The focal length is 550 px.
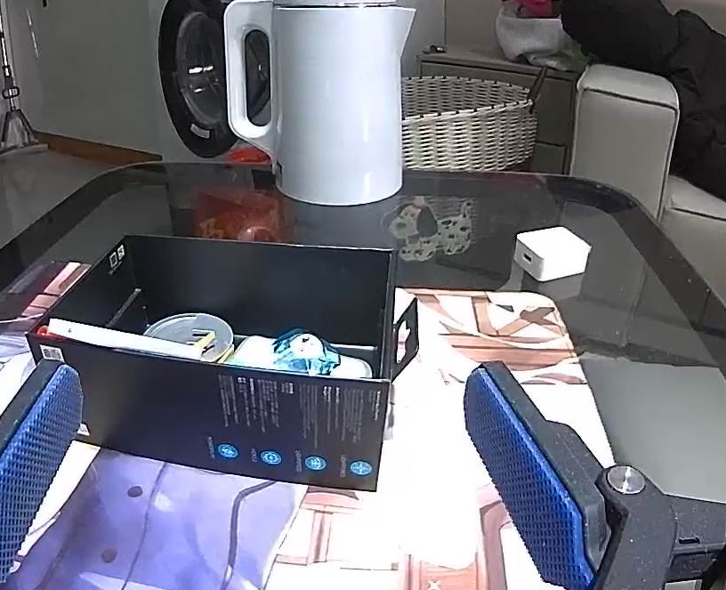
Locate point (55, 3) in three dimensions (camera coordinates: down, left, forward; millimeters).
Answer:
(-1180, 1231, 1732)

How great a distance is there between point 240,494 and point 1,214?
1.786 meters

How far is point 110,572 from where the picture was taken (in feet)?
0.660

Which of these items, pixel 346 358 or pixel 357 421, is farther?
pixel 346 358

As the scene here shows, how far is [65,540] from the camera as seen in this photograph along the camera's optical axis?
21.0 cm

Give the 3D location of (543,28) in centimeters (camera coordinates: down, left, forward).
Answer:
(-62.0, -46.1, 116.4)

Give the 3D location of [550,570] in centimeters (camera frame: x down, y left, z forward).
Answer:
(4.6, -3.2, 7.9)

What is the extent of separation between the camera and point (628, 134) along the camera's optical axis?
2.662 ft

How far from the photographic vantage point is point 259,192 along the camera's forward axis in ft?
1.964

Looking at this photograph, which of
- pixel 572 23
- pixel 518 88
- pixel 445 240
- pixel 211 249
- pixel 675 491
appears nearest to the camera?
pixel 675 491

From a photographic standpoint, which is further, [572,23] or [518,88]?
[518,88]

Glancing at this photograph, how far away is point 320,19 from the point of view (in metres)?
0.474

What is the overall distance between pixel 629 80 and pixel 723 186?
0.263 metres

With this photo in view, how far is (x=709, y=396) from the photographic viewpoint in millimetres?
313

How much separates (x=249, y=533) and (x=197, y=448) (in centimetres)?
5.1

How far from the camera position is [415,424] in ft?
0.981

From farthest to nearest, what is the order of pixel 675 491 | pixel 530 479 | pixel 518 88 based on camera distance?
pixel 518 88, pixel 675 491, pixel 530 479

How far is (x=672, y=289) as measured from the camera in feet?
1.423

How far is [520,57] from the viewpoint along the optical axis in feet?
4.055

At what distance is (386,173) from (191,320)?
12.23 inches

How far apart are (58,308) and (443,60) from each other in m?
1.273

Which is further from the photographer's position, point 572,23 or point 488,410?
point 572,23

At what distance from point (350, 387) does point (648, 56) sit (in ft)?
3.444
